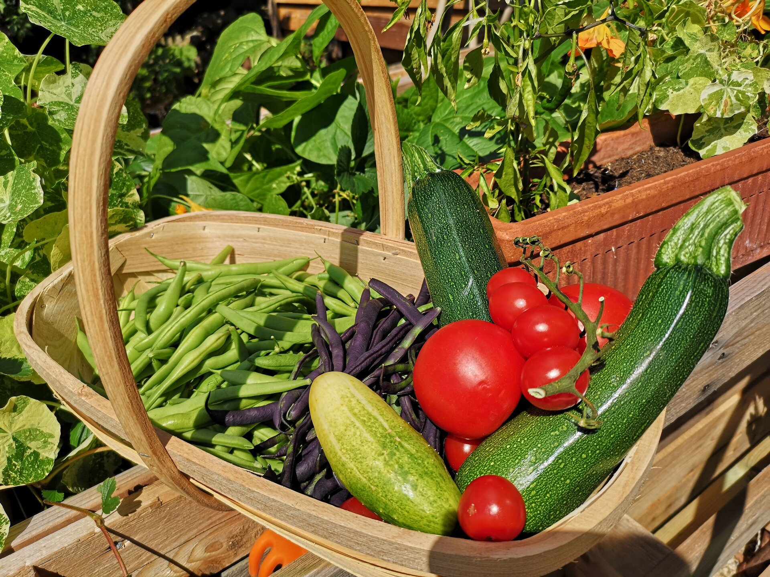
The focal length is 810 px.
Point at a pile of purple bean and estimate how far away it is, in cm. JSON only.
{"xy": [357, 359], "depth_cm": 58.4}
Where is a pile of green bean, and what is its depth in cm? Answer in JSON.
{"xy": [229, 345], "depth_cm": 65.5}
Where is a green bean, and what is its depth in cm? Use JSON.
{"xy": [199, 310], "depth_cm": 66.0}
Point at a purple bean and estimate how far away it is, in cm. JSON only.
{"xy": [363, 329], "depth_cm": 60.8}
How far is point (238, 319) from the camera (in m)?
0.65
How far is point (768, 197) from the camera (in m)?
0.83
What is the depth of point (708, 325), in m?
0.49
